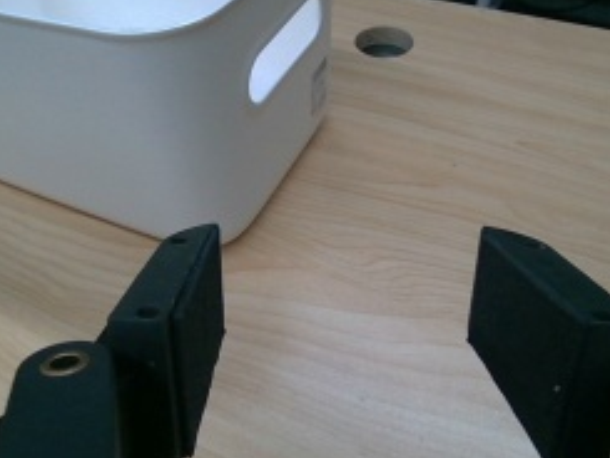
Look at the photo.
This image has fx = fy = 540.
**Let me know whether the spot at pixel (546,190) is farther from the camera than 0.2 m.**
Yes

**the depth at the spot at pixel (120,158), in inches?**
10.7 in

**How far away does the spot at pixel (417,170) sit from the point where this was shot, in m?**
0.364 m

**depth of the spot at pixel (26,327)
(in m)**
0.297 m

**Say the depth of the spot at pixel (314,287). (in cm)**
30.6 cm

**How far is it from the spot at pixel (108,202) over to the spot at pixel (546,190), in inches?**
10.7 in

